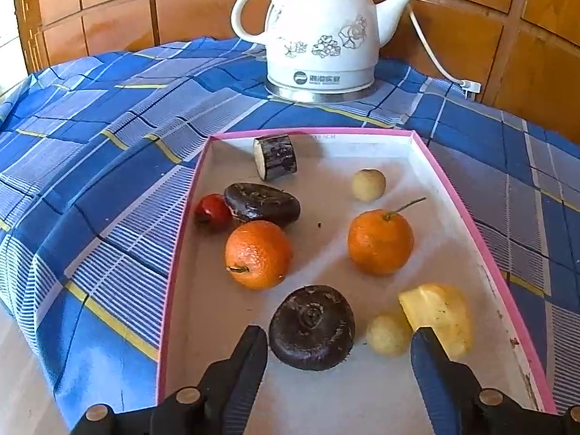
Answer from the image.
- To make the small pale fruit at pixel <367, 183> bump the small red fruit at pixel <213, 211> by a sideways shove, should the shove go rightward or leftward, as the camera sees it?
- leftward
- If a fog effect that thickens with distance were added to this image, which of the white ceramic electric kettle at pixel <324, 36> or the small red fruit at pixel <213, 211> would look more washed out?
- the white ceramic electric kettle
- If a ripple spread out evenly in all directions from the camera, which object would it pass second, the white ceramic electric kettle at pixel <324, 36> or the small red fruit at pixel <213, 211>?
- the white ceramic electric kettle
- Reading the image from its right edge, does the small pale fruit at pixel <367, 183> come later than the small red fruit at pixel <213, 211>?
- no
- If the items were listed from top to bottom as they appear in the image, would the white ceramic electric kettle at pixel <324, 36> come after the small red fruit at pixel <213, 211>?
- no
